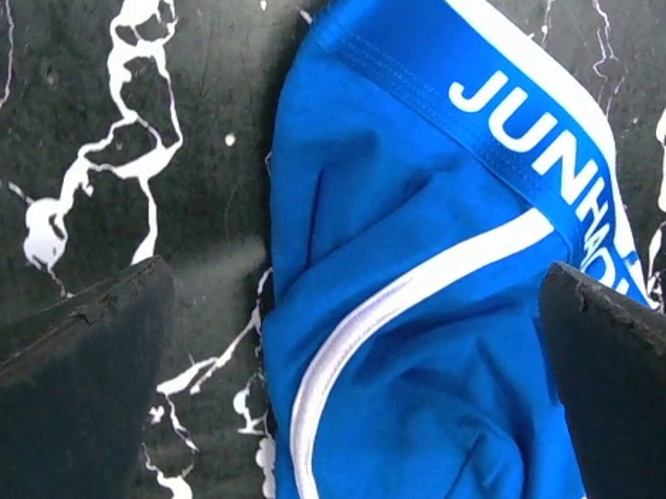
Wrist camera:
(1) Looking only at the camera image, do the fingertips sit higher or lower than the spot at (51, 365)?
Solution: The fingertips are higher in the camera image.
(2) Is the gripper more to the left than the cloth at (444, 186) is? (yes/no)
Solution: Yes.
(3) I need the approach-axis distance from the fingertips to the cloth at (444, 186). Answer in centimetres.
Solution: The cloth at (444, 186): 3.8 cm.
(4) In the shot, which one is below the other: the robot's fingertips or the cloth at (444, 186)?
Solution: The robot's fingertips appear below the cloth at (444, 186) in the shot.
